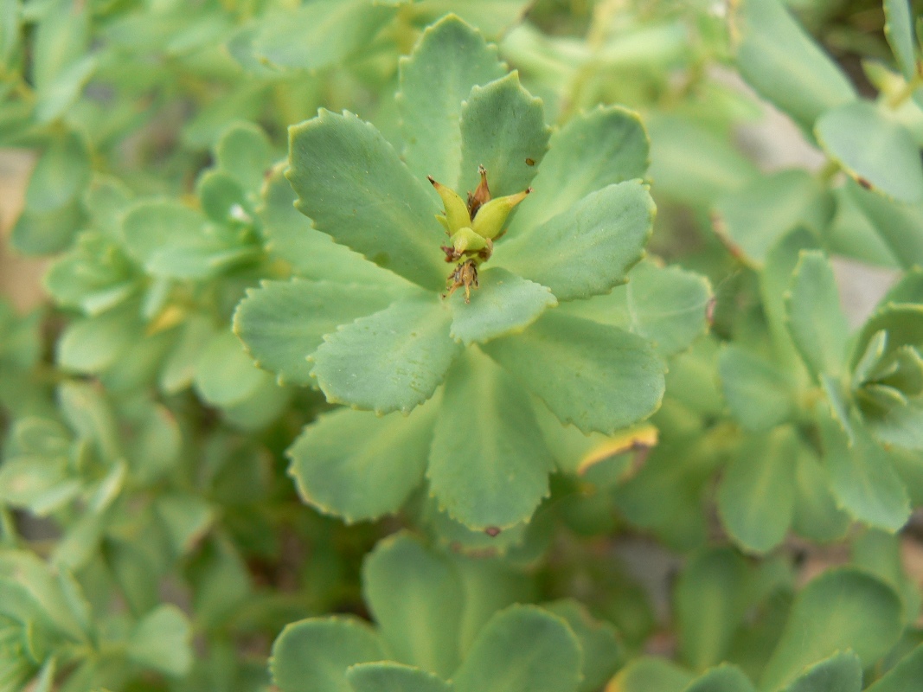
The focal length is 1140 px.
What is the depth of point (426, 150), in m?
0.157
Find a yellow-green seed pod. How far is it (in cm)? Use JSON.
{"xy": [496, 214], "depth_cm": 14.7}
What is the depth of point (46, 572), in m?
0.192
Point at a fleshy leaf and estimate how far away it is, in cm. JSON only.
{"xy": [586, 371], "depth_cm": 15.2}
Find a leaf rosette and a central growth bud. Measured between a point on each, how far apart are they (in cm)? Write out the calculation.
Leaf rosette: pixel (438, 329), depth ≈ 15.0 cm
Central growth bud: pixel (471, 229), depth ≈ 14.8 cm
Offset across the image ≈ 1.4 cm
Depth offset = 15.0 - 14.8 = 0.2 cm
Total distance = sqrt(offset across the image^2 + depth offset^2) = sqrt(1.4^2 + 0.2^2) = 1.4 cm
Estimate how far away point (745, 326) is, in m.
0.196
